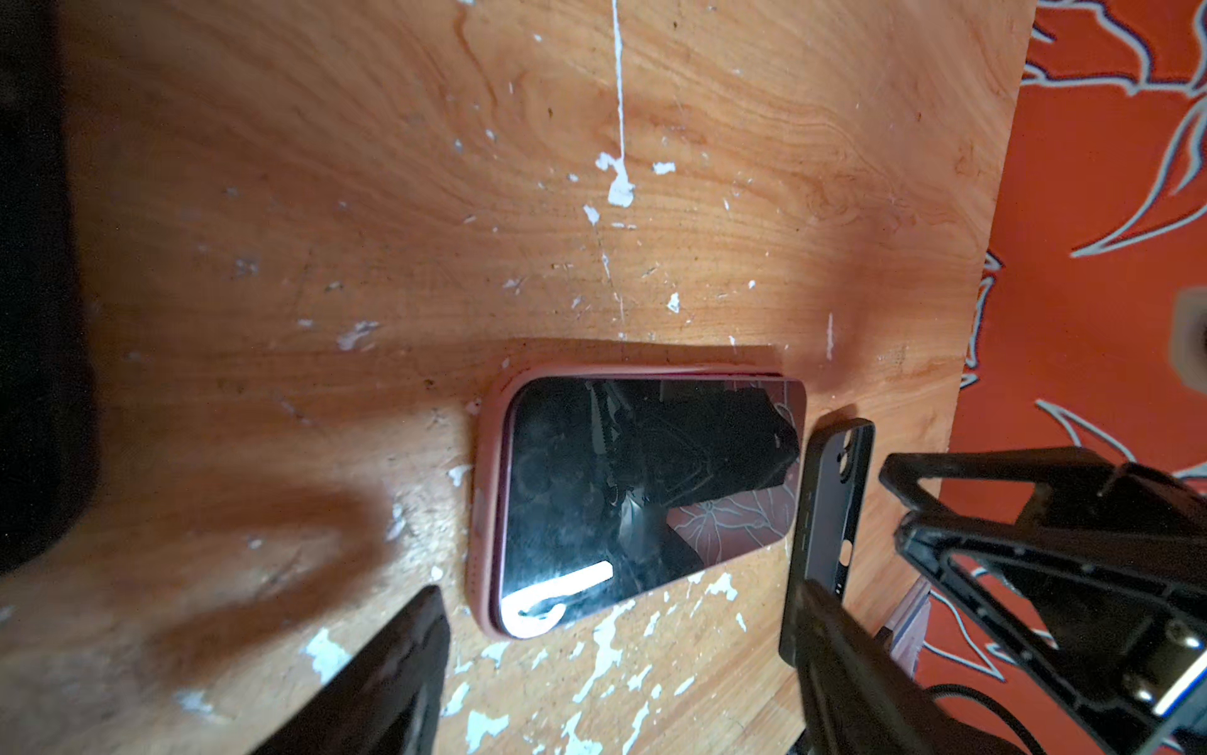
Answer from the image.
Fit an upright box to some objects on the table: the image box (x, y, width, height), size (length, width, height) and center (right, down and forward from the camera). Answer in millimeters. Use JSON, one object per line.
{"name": "pink smartphone", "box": [468, 364, 337, 275], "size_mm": [154, 74, 17], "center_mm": [28, 32, 161]}

